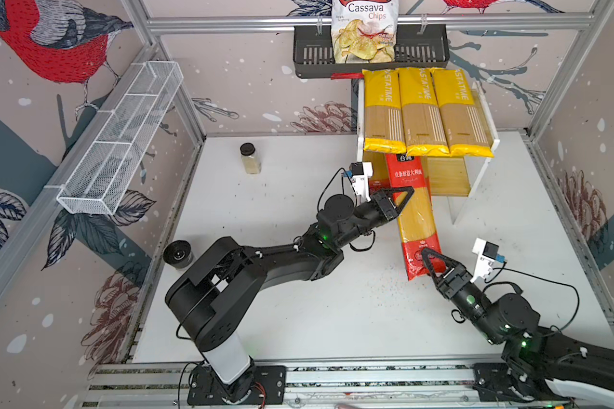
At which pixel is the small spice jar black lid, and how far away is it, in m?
(252, 163), 1.089 m
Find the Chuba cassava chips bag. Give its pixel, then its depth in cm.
(359, 37), 89.1 cm
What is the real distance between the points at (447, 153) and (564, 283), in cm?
31.2
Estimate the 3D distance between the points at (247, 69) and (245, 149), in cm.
25.4
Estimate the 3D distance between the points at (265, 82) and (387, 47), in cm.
42.8
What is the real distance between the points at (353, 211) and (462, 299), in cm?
26.9
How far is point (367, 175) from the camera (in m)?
0.759
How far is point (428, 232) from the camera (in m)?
0.747
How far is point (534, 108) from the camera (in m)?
1.209
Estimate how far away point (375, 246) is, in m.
0.744
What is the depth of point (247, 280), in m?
0.467
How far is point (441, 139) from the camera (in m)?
0.728
